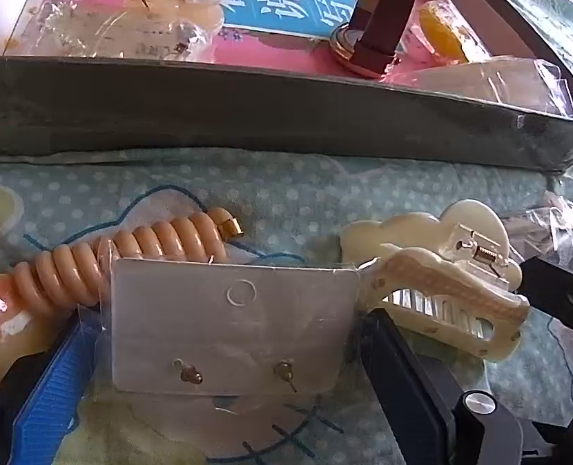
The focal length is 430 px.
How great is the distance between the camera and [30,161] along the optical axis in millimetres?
114

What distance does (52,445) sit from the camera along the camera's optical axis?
6.9 cm

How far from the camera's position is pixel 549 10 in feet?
1.417

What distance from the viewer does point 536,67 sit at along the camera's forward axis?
0.180 meters

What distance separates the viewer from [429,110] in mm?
137

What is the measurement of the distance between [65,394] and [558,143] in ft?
0.744

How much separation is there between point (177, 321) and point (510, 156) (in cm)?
16.7

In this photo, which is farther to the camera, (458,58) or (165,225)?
(458,58)

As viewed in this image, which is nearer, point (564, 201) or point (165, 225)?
point (165, 225)

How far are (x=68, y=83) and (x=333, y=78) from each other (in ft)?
0.241

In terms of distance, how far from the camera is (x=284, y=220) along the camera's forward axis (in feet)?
0.438

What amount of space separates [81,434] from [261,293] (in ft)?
0.196

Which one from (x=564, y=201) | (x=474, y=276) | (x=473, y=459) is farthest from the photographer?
(x=564, y=201)

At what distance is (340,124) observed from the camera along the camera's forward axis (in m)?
0.135

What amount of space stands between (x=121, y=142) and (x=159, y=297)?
53mm

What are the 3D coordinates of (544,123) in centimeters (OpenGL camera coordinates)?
(11.7, 4.6, -16.1)

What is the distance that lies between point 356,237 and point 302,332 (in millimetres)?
39

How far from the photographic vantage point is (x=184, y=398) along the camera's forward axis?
10.4cm

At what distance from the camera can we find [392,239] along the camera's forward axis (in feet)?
0.412

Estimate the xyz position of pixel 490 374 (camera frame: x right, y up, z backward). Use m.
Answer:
(0.077, -0.053, -0.139)

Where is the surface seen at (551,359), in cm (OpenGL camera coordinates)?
(11.5, -5.5, -15.1)

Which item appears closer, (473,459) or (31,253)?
(473,459)

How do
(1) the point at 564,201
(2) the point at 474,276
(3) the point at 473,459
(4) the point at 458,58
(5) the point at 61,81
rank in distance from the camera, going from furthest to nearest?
1. (4) the point at 458,58
2. (1) the point at 564,201
3. (2) the point at 474,276
4. (5) the point at 61,81
5. (3) the point at 473,459
